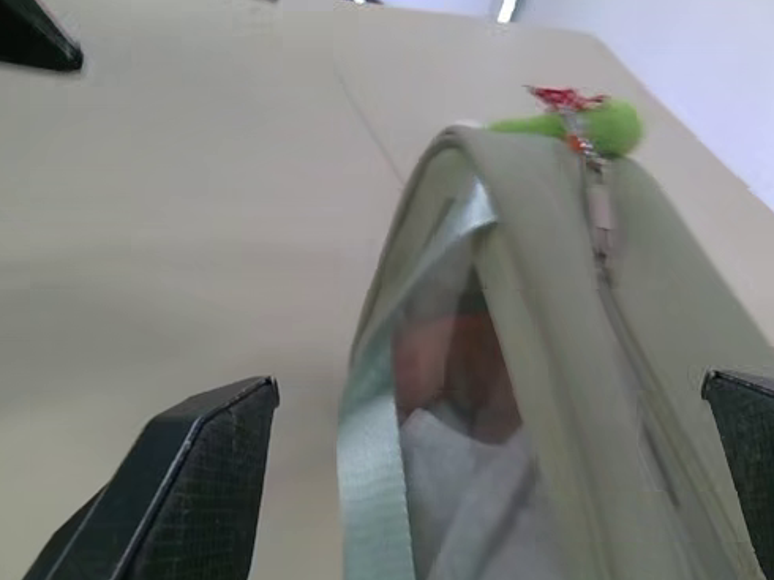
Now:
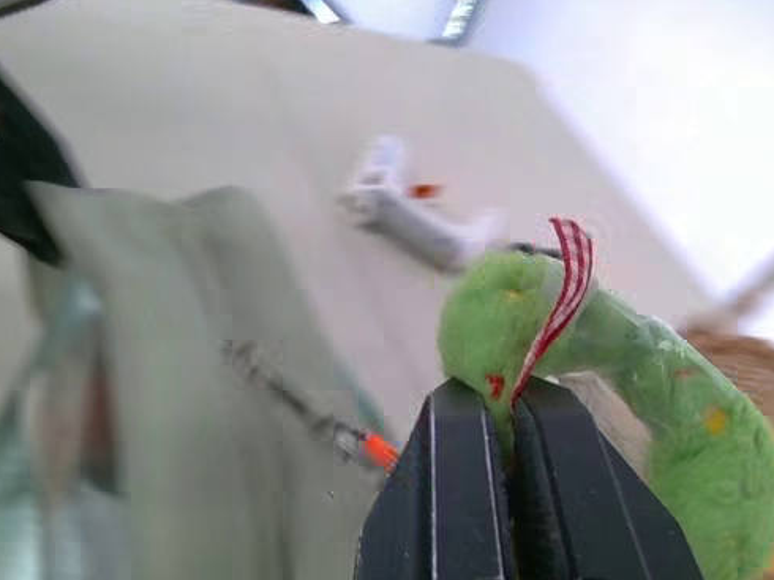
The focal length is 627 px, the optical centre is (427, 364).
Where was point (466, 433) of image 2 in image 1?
on the gripper
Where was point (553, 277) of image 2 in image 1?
moved
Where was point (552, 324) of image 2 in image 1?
moved
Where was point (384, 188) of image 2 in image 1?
hidden
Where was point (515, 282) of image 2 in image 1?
moved
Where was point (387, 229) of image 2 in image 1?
hidden
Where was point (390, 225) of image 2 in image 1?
hidden
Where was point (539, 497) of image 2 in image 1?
on the gripper
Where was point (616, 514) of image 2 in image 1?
on the gripper
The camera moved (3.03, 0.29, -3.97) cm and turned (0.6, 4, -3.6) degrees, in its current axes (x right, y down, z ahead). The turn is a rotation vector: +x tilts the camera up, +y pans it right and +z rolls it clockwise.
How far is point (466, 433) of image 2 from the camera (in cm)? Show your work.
In image 1: it moves with the camera, so can't triangulate
Depth by eye ≈ 7.5 cm
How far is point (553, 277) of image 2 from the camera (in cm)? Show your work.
In image 1: it moved, so can't triangulate
Depth by eye ≈ 9.9 cm
